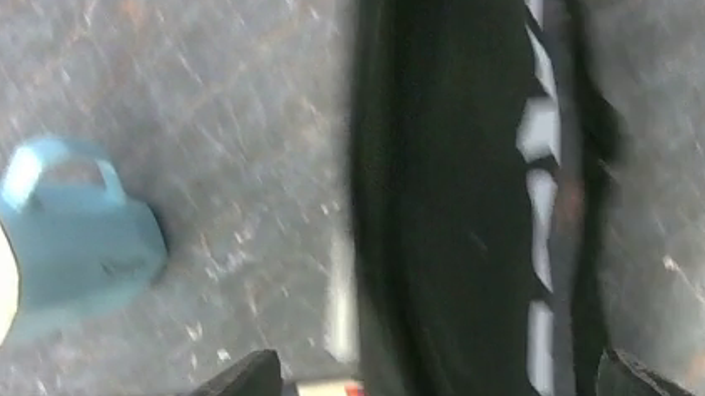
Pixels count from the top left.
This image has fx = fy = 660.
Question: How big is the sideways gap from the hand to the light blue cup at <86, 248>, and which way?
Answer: left by 0.183m

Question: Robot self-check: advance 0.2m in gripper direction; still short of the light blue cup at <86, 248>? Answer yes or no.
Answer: no

